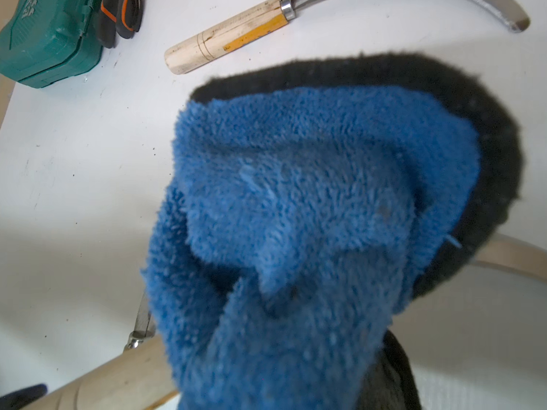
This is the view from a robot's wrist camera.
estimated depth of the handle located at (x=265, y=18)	21.7cm
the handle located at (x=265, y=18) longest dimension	13.7cm
